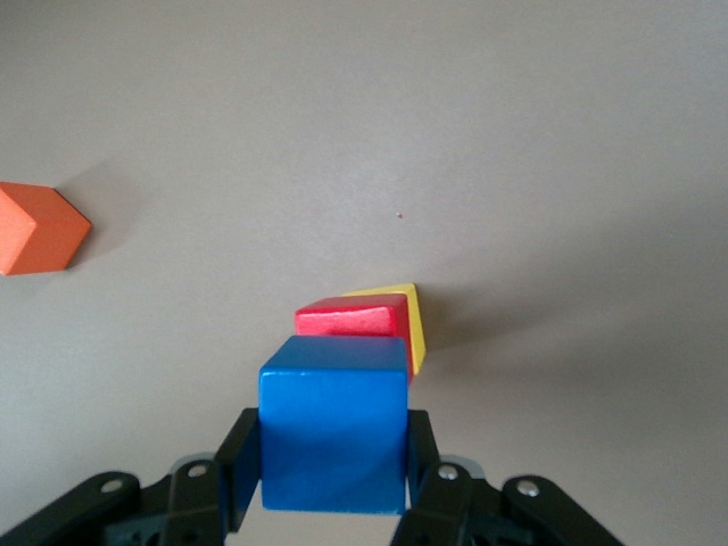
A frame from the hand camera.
The blue block near column 332, row 403 has a width of 4.8 cm.
Between the red block near column 378, row 313 and the blue block near column 332, row 403, the nearer to the camera turns out to be the blue block.
